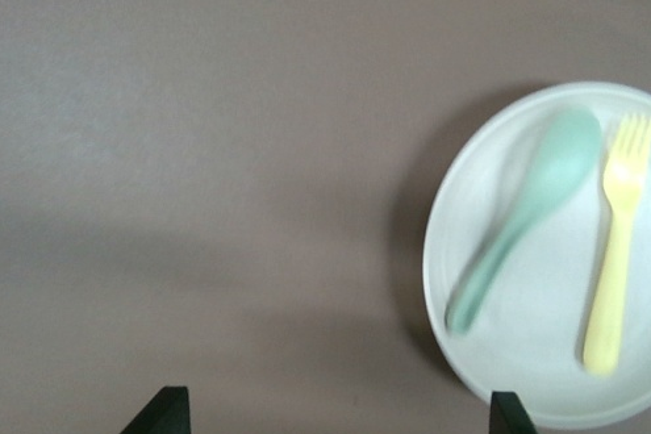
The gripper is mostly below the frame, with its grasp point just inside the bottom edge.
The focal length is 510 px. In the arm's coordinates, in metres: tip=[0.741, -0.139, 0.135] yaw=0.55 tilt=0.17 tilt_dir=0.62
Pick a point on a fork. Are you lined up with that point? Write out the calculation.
Fork: pixel (626, 167)
Going straight down, the gripper lands at: (315, 317)
Gap right in the picture: about 0.194 m
Gap up in the picture: about 0.083 m
Picture right, in the arm's axes = (cos(yaw), sin(yaw)) = (cos(0.55), sin(0.55)) = (0.853, 0.523)
Picture up, in the arm's axes = (-sin(yaw), cos(yaw)) = (-0.523, 0.853)
Move = gap right * picture right + gap up * picture up = 0.194 * (0.853, 0.523) + 0.083 * (-0.523, 0.853) = (0.122, 0.172) m
Target = tip + move = (0.741, -0.139) + (0.122, 0.172) = (0.863, 0.033) m
Distance to move = sqrt(0.122^2 + 0.172^2) = 0.211 m
Lined up (within 0.02 m)? 0.211 >= 0.02, so no
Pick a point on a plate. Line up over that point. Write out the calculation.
Plate: pixel (521, 346)
Going straight down, the gripper lands at: (315, 317)
Gap right in the picture: about 0.128 m
Gap up in the picture: about -0.027 m
Picture right, in the arm's axes = (cos(yaw), sin(yaw)) = (cos(0.55), sin(0.55)) = (0.853, 0.523)
Picture up, in the arm's axes = (-sin(yaw), cos(yaw)) = (-0.523, 0.853)
Move = gap right * picture right + gap up * picture up = 0.128 * (0.853, 0.523) + (-0.027) * (-0.523, 0.853) = (0.123, 0.044) m
Target = tip + move = (0.741, -0.139) + (0.123, 0.044) = (0.864, -0.095) m
Distance to move = sqrt(0.123^2 + 0.044^2) = 0.131 m
Lined up to begin with (within 0.02 m)? 0.131 >= 0.02, so no
